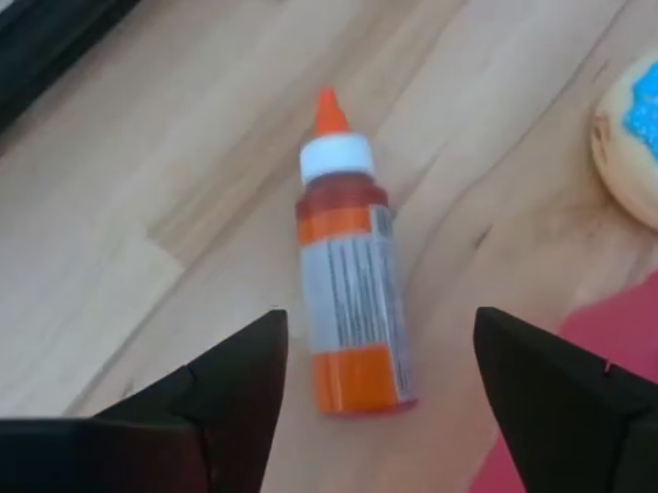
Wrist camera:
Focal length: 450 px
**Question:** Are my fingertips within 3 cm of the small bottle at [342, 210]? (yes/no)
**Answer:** No.

